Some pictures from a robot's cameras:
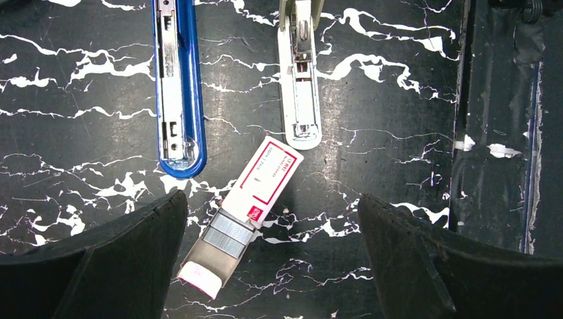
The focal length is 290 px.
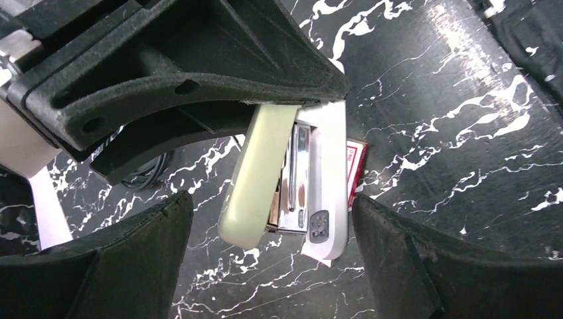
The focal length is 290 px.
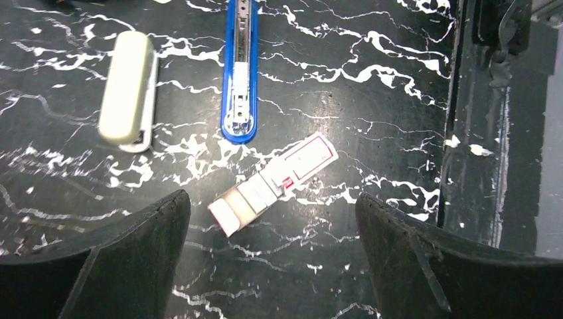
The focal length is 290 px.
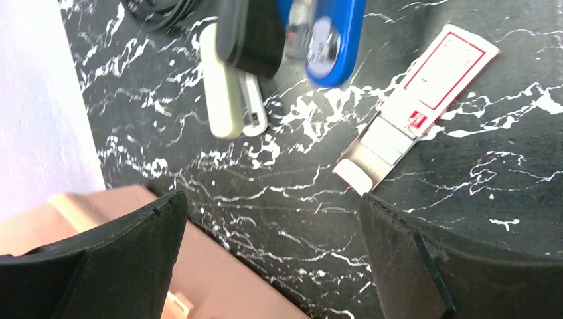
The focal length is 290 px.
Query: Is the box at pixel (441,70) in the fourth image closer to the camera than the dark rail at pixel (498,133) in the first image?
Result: yes
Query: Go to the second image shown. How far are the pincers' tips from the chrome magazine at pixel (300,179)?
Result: 0.9 inches
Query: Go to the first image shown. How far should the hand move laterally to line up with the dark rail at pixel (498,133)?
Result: right 8.1 inches
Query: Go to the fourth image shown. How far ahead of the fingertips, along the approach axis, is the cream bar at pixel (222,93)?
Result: 4.9 inches
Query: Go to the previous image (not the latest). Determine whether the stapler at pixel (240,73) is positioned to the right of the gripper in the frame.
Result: no
